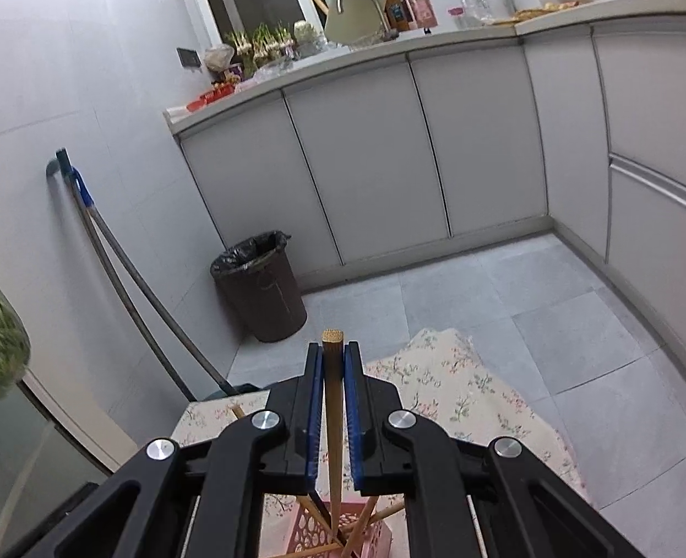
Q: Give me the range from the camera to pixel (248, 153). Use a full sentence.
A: Along the camera's viewing axis, pixel (248, 153) is 1031 mm out.
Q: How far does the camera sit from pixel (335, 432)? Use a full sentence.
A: The camera depth at pixel (335, 432) is 127 mm.
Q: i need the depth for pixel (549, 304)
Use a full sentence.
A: The camera depth at pixel (549, 304) is 850 mm.
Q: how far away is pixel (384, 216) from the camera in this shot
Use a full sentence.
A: In this image, the depth of pixel (384, 216) is roughly 1138 mm.
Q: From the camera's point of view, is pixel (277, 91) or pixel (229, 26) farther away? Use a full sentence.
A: Comparing pixel (229, 26) with pixel (277, 91), the object at greater depth is pixel (229, 26).
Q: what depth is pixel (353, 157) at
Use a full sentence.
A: In camera coordinates, pixel (353, 157) has a depth of 1033 mm.
